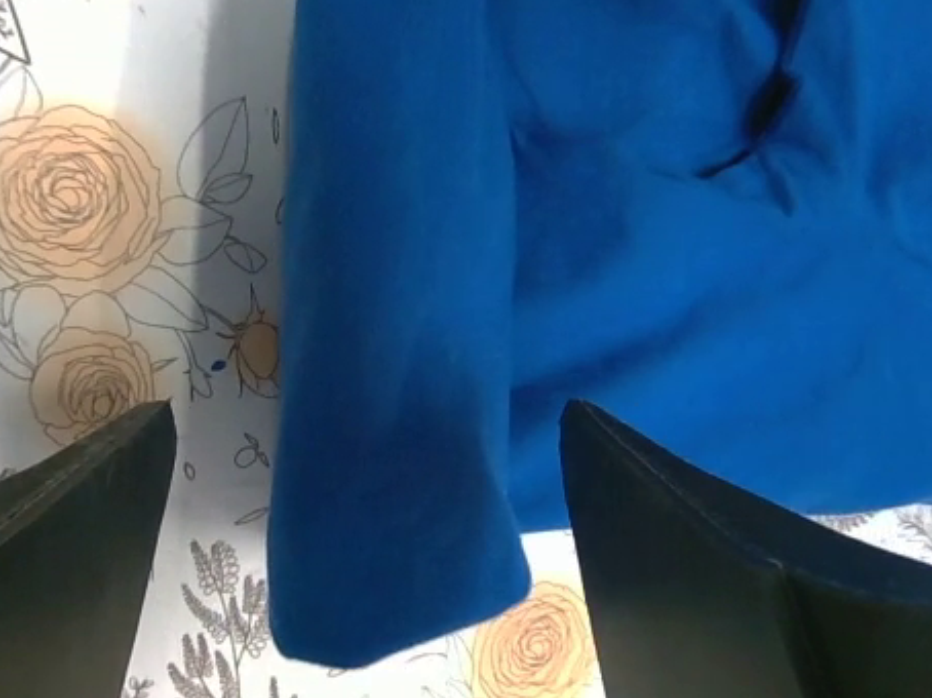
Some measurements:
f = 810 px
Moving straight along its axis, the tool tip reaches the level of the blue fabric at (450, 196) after 0.9 in.
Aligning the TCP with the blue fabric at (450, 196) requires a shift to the right.
